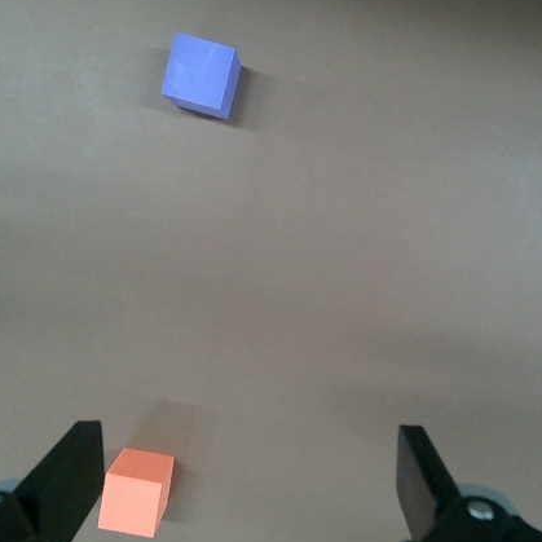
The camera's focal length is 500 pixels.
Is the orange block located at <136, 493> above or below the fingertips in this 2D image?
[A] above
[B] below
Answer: [B]
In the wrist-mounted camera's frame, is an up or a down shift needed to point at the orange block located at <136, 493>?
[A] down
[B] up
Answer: [A]
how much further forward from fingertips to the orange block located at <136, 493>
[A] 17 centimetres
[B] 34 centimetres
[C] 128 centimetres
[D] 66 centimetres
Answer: [B]
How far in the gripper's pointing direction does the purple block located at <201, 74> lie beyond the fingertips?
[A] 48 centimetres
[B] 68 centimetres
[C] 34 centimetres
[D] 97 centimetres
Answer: [C]
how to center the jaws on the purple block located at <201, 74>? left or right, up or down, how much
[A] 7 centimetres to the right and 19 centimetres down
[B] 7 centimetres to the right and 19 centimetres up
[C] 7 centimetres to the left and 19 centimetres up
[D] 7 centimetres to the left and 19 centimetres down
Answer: [C]
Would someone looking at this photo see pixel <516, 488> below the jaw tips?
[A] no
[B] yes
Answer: [B]
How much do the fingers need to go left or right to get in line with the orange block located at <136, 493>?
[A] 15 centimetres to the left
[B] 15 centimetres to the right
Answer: [A]
